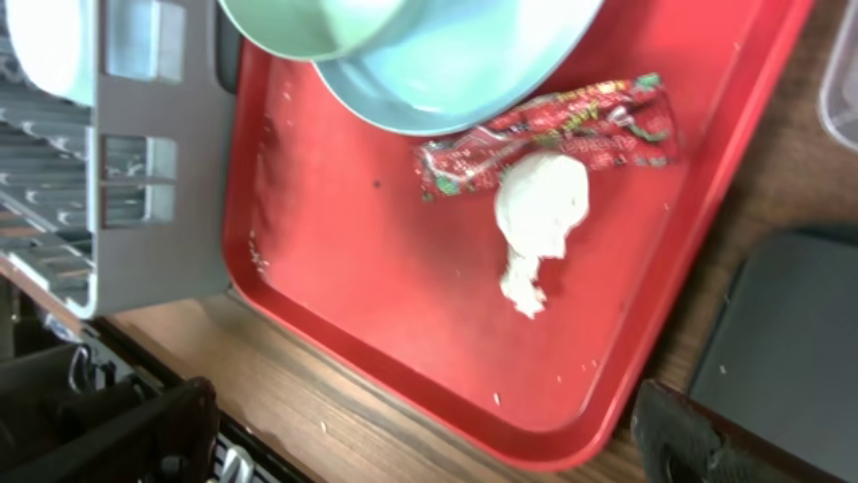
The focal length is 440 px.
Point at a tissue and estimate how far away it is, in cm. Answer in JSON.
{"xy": [539, 212], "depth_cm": 19.9}
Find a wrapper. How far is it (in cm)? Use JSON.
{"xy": [563, 128], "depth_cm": 20.3}
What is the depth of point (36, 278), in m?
0.317
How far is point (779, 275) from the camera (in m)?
0.182
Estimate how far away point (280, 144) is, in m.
0.313
